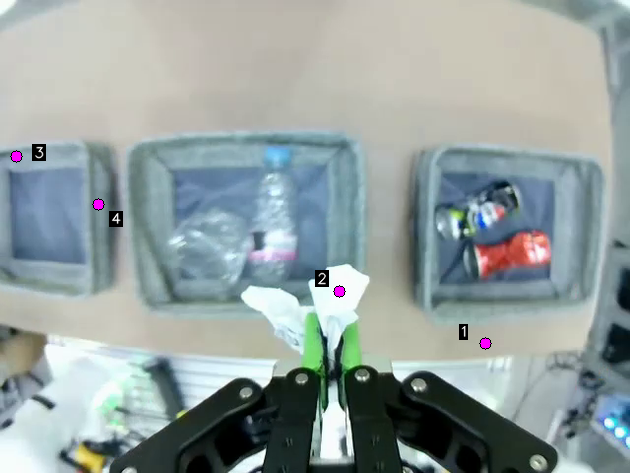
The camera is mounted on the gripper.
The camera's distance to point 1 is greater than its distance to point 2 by 0.371 m.
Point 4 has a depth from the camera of 0.432 m.
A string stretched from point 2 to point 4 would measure 0.423 m.
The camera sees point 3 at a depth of 0.448 m.
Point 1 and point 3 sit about 0.838 m from each other.
